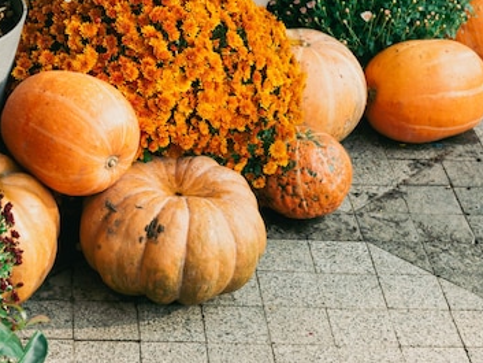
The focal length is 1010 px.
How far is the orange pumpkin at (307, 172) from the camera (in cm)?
311.5
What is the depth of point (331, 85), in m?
3.426
